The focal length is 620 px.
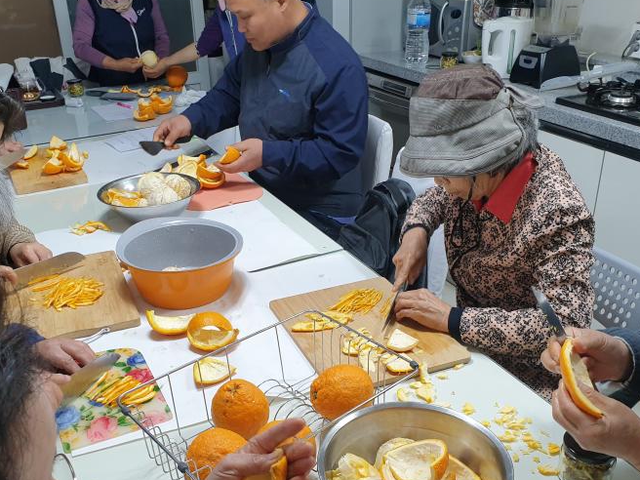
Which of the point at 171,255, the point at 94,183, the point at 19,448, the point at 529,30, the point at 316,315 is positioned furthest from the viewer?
the point at 529,30

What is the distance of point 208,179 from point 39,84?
75.4 inches

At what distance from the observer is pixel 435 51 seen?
392 centimetres

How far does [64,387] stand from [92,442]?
5.3 inches

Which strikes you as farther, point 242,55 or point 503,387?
point 242,55

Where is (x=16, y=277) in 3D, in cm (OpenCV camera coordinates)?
(-70, 9, 143)

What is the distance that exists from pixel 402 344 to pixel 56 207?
142 centimetres

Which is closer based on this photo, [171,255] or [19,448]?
[19,448]

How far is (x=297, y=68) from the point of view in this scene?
2.39 m

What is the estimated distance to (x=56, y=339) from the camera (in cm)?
133

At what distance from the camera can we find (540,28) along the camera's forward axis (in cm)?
339

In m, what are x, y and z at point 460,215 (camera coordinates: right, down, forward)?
(0.38, -0.07, 1.69)

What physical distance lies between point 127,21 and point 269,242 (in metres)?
2.78

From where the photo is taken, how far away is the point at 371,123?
8.26 feet

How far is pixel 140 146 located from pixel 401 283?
63.2 inches

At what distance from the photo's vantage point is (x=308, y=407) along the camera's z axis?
117 centimetres

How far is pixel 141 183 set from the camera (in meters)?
2.10

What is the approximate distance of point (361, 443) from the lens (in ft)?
3.18

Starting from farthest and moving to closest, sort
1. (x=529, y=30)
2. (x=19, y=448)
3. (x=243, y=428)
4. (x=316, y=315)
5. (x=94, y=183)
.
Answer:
(x=529, y=30) > (x=94, y=183) > (x=316, y=315) > (x=243, y=428) > (x=19, y=448)

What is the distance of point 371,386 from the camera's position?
107 centimetres

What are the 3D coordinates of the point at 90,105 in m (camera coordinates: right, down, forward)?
(-1.25, -0.73, 3.42)

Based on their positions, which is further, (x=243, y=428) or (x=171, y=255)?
(x=171, y=255)

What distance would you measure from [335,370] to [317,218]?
4.57 feet
